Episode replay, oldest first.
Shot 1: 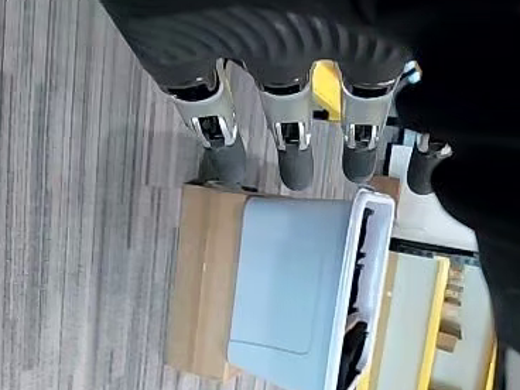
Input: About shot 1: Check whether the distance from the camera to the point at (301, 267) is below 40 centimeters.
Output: no
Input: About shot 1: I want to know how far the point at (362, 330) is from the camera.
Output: around 95.8 centimeters
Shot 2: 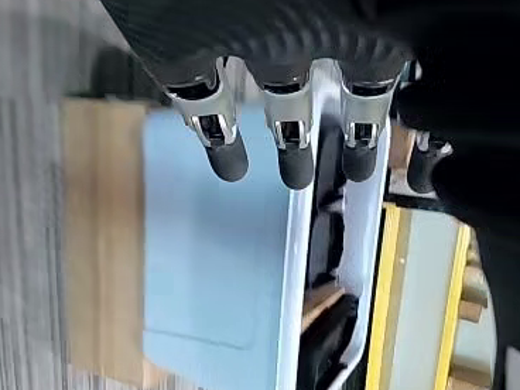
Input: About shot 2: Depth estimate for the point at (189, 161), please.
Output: around 53.6 centimeters
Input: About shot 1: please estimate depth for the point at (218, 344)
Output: around 87.1 centimeters
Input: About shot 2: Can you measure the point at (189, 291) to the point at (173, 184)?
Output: around 12.9 centimeters
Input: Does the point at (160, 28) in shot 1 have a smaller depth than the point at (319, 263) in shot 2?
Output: yes
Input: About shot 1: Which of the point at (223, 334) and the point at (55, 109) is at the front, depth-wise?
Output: the point at (55, 109)
